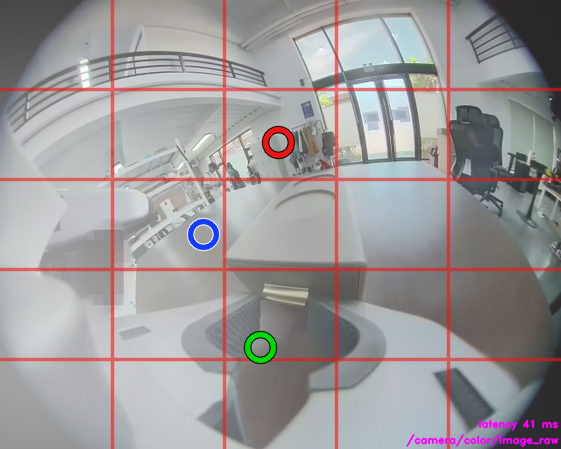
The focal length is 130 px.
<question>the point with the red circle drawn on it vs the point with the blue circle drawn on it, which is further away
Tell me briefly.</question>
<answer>The point with the red circle drawn on it is more distant.</answer>
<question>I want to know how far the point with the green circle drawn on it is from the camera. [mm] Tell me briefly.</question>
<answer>I'd say 101 mm.</answer>
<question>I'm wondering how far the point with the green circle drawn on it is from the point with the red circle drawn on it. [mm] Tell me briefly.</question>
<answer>About 4778 mm.</answer>
